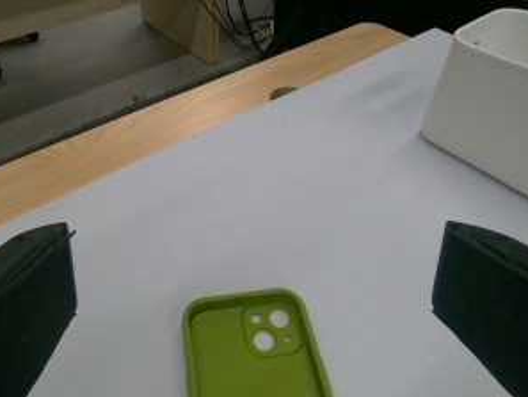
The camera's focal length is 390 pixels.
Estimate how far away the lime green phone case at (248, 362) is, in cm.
21.8
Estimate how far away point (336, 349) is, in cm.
23.1
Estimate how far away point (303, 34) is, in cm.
134.8
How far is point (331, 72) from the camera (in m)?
0.478
